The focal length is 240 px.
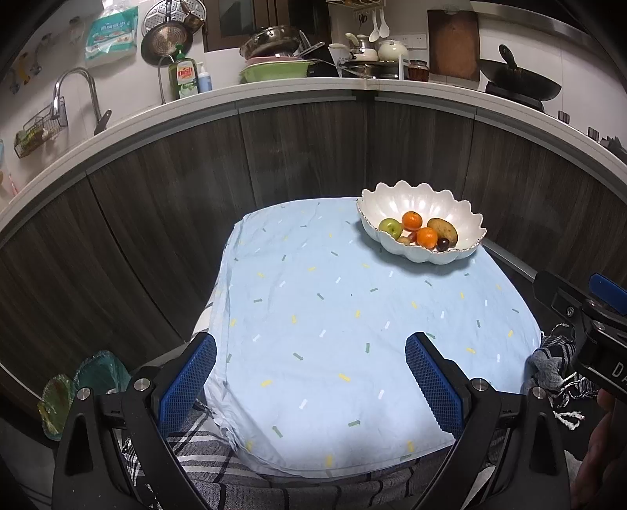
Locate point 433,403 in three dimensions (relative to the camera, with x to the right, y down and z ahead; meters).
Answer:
(0.049, 0.055, 0.076)

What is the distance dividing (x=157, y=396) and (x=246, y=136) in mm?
615

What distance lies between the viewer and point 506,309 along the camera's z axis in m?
0.318

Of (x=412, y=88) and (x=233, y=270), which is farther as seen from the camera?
(x=412, y=88)

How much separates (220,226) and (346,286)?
41.2 centimetres

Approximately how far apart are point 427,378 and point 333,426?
206mm

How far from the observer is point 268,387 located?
277 millimetres

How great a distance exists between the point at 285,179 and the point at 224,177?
0.185 metres

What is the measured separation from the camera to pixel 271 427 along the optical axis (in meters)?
0.235

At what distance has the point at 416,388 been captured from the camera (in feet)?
0.839

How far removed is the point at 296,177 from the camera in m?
0.692

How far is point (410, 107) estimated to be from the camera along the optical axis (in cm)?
54.8

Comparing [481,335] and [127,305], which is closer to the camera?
[481,335]

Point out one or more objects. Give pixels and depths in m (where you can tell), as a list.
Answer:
- striped grey cloth [203,450]
- light blue cloth [333,314]: 0.362 m
- green bag [78,384]
- white scalloped bowl [391,201]: 0.556 m

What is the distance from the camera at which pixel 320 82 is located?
1.738ft

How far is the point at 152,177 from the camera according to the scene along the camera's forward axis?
448 mm

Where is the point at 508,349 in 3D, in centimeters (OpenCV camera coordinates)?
(30.4, 12.8, 26.3)

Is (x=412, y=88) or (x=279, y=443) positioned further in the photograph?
(x=412, y=88)
